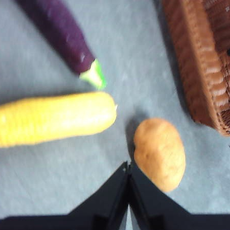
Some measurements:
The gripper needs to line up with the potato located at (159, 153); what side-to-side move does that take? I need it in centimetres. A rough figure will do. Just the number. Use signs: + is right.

4

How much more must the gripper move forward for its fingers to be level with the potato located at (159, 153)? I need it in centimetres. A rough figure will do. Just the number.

12

